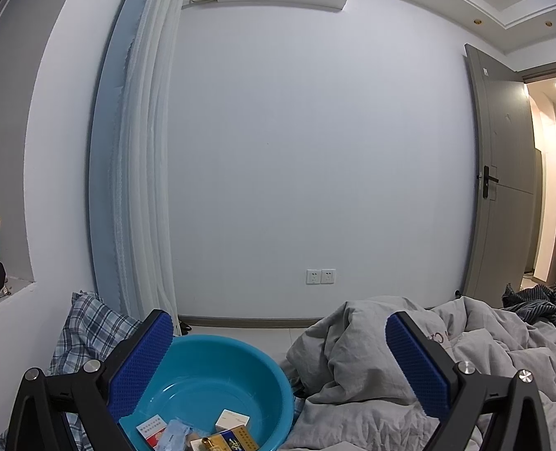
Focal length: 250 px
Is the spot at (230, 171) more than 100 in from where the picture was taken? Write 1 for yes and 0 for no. 0
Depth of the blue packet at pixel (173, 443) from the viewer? 10.3 in
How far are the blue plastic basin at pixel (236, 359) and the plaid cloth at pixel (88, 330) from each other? 14.9 in
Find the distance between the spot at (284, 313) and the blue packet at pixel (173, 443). 50.0 in
